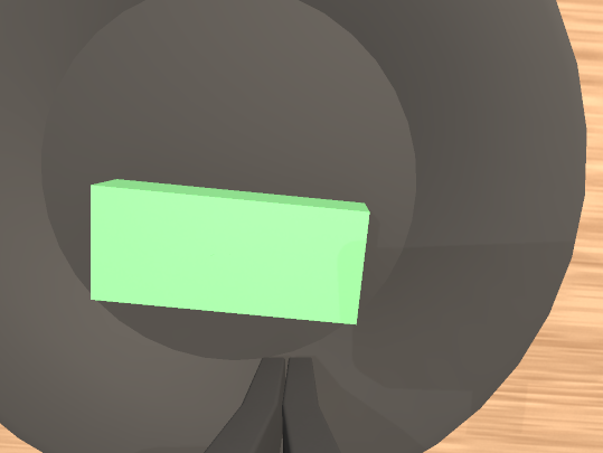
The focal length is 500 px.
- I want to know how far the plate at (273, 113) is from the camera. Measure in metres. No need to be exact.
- Around 0.13 m
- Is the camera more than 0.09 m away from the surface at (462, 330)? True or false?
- True
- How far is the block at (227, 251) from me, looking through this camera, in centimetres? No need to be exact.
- Around 13 cm
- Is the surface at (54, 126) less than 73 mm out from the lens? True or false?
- False
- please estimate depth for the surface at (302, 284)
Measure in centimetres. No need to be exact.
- Around 13 cm
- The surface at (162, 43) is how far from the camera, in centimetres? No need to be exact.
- Around 13 cm
